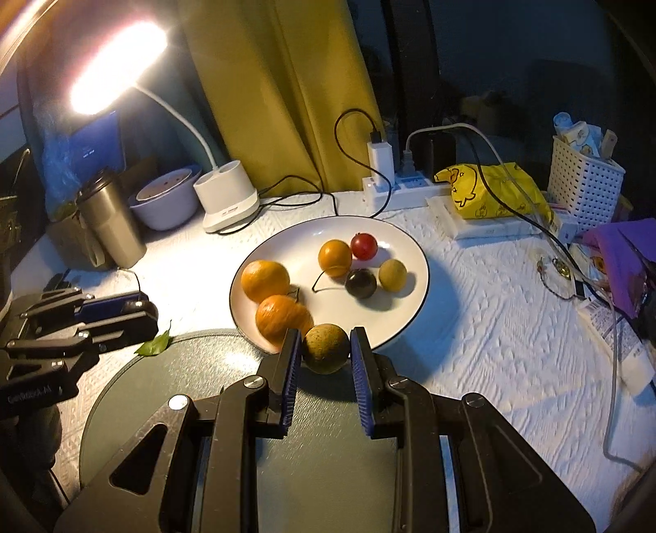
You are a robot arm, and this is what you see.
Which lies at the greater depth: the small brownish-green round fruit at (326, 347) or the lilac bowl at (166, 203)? lilac bowl
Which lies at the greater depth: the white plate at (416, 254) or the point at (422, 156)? point at (422, 156)
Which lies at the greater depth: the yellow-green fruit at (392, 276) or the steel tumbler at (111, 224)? steel tumbler
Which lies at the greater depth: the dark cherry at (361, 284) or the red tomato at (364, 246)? red tomato
